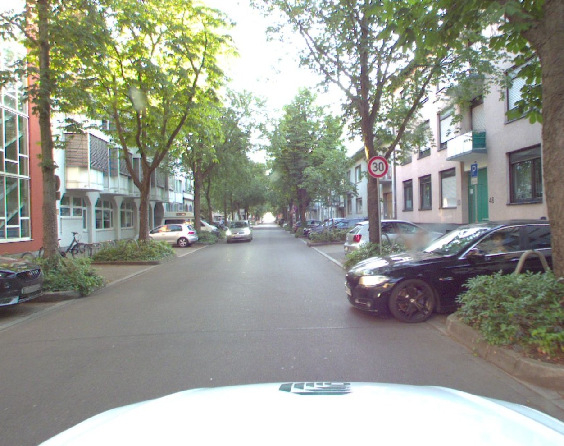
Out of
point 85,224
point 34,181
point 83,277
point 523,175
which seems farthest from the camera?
point 85,224

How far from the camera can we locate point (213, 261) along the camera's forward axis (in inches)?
685

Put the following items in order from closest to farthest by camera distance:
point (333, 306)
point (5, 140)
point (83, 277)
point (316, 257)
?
point (333, 306) → point (83, 277) → point (316, 257) → point (5, 140)

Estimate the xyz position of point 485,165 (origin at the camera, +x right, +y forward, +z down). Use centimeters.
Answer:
(864, 1776, -237)

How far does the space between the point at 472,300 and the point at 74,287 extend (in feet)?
27.5

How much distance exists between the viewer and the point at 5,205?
1940cm

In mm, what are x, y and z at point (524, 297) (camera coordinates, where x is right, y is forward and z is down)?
(2672, 4632, 808)

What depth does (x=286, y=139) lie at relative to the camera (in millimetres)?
37061

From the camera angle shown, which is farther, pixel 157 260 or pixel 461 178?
pixel 461 178

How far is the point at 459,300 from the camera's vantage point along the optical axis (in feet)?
18.2

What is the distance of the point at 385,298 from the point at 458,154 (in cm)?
1404

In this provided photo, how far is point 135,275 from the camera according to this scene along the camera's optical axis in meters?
14.0

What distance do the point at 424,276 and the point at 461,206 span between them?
15.0 meters

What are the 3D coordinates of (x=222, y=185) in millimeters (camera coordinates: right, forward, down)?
(-6243, 48189, -4111)

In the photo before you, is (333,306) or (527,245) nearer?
(527,245)

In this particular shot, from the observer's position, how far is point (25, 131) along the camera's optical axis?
23813 mm

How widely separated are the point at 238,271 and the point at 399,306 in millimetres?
7544

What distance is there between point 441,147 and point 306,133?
1435 centimetres

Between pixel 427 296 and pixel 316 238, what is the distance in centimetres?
1907

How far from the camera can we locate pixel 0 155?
22571mm

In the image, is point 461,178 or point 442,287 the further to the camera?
point 461,178

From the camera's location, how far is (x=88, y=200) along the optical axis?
2720 cm

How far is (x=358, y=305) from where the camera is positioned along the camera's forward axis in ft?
22.1
